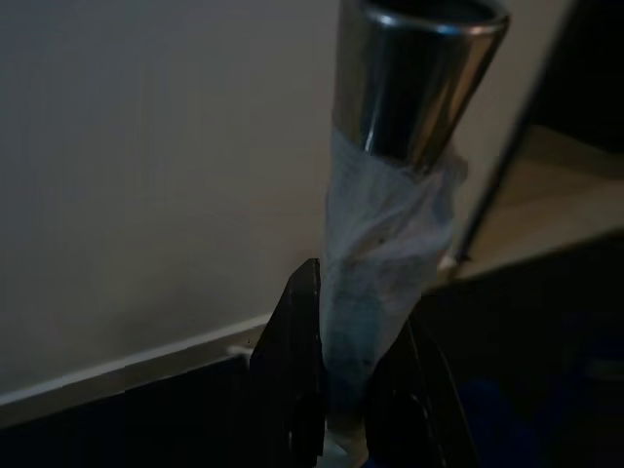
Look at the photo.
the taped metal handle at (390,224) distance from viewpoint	56 millimetres
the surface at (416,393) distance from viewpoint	63 millimetres
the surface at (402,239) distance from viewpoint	56 millimetres
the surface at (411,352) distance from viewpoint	69 millimetres
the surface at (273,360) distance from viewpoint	67 millimetres
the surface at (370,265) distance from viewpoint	57 millimetres
